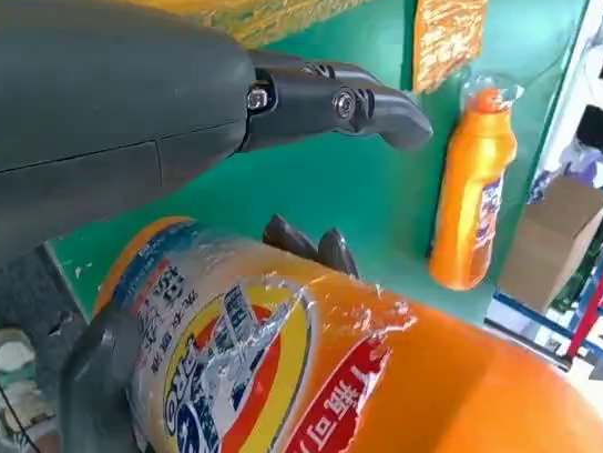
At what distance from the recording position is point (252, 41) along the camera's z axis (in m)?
0.30

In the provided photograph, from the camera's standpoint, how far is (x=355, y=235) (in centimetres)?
50.7

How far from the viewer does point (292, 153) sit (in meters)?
0.38

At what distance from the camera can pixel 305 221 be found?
43.1cm

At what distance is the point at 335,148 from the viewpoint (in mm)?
417

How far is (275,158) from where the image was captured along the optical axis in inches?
14.53
